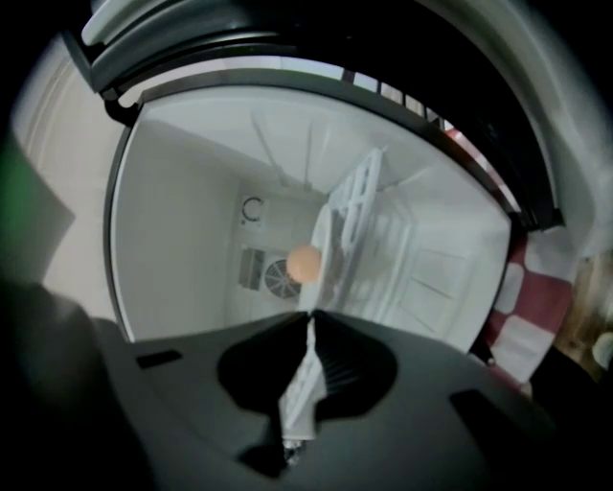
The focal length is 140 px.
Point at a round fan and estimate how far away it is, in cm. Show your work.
Position in the image: (279, 278)
Endpoints: (270, 263), (289, 298)
Size in the image = √((289 − 270)² + (298 − 263)²) = 40 px
Actual size ≈ 7.9 cm
Depth = focal length × actual size / size in the image = 140 × 7.9 / 40 = 27.6 cm
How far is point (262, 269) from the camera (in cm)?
27.5
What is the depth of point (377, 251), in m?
0.284
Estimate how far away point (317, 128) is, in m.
0.081
